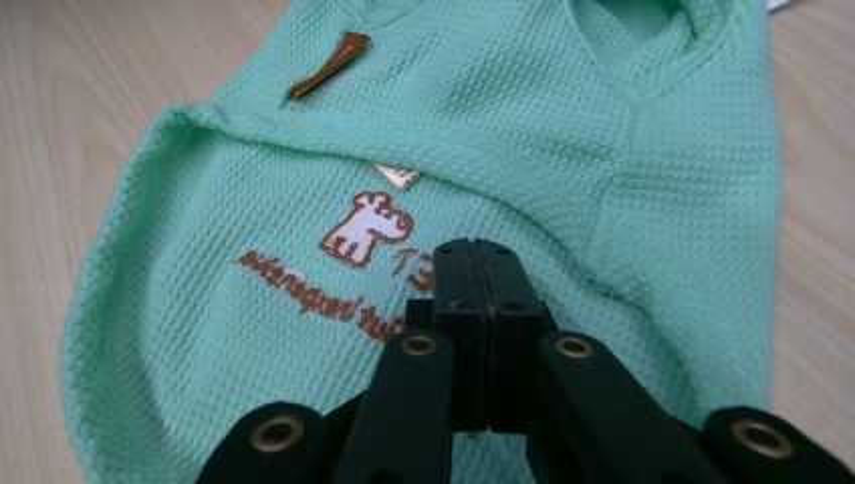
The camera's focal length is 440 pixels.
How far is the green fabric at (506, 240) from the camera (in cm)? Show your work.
Physical size ≈ 18.3 cm
Edges: (95, 240), (773, 240)
Size in pixels = 773 - 95 = 678 px
Depth = focal length * physical size / size in pixels = 440 * 18.3 / 678 = 11.9 cm
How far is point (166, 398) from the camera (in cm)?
11.3
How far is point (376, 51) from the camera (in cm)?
15.5
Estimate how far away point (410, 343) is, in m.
0.070
